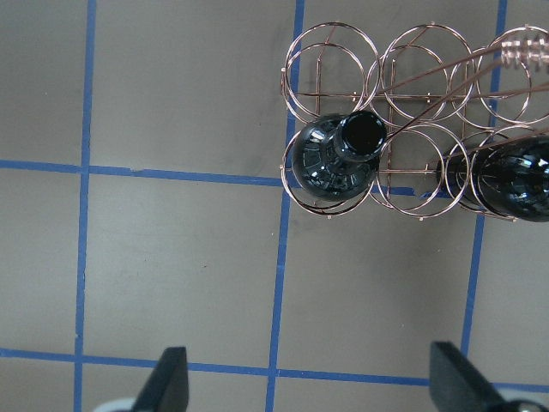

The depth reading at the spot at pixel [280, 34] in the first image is 464 millimetres.
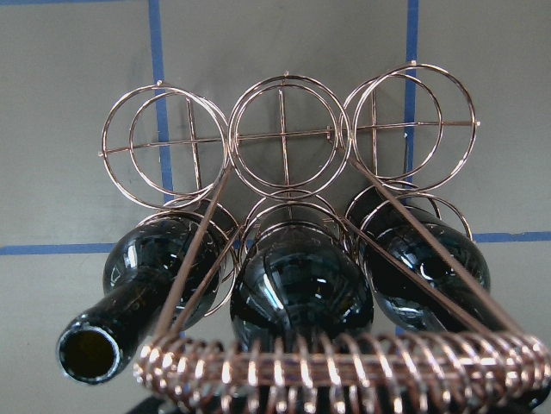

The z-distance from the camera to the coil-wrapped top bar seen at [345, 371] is 91 millimetres.
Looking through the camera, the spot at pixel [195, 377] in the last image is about 85 millimetres away.
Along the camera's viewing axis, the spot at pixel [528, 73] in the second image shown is 377 millimetres out.
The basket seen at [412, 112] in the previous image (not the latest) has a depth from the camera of 474 millimetres.
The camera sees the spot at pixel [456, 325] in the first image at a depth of 495 millimetres.
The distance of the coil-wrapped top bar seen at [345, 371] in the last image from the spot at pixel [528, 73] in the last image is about 396 millimetres.
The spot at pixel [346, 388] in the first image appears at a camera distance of 502 millimetres.
